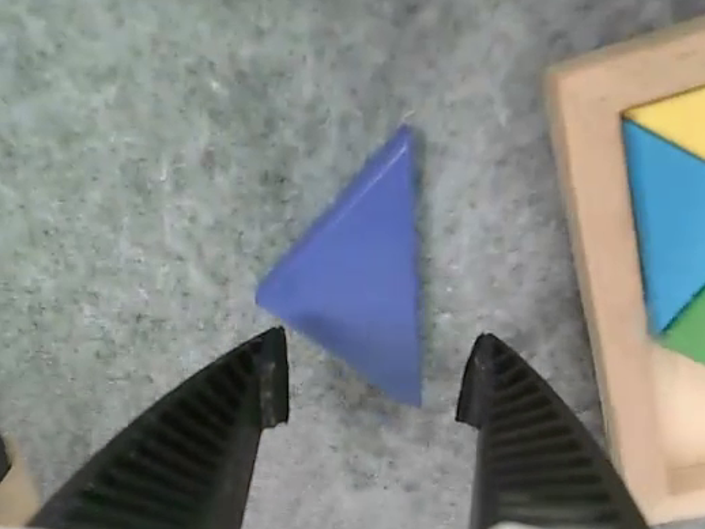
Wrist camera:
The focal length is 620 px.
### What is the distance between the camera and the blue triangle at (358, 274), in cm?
I'd estimate 14.0 cm.

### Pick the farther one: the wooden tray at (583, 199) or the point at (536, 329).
The point at (536, 329) lies farther out.

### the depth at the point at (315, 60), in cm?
The camera is 12.1 cm from the point at (315, 60).

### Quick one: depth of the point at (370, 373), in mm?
Depth: 154 mm.

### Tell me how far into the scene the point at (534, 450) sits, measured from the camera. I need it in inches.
Its depth is about 3.8 in.

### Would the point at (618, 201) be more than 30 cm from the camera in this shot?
No

